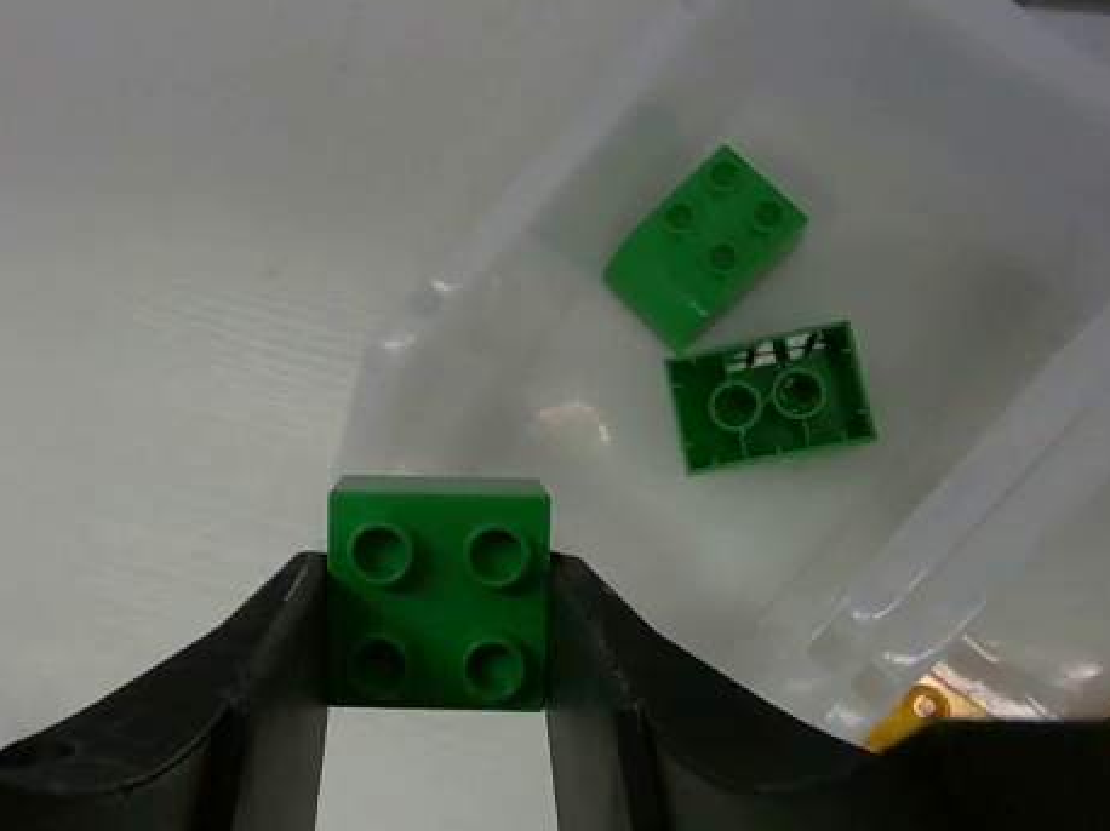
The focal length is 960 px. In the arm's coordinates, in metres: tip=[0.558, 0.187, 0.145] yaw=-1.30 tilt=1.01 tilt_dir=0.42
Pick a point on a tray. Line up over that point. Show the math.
Tray: pixel (1026, 83)
Going straight down, the gripper lands at: (435, 575)
Offset right in the image ≈ 0.110 m
Offset up in the image ≈ 0.098 m
Image right, in the arm's axes = (cos(yaw), sin(yaw)) = (cos(-1.30), sin(-1.30)) = (0.267, -0.964)
Image up, in the arm's axes = (-sin(yaw), cos(yaw)) = (0.964, 0.267)
Move = offset right × image right + offset up × image up = 0.110 × (0.267, -0.964) + 0.098 × (0.964, 0.267) = (0.124, -0.080) m
Goal = tip + move = (0.558, 0.187) + (0.124, -0.080) = (0.682, 0.107) m
Distance to move = √(0.124² + (-0.080)²) = 0.148 m
Lined up already (within 0.02 m)? 0.148 ≥ 0.02, so no
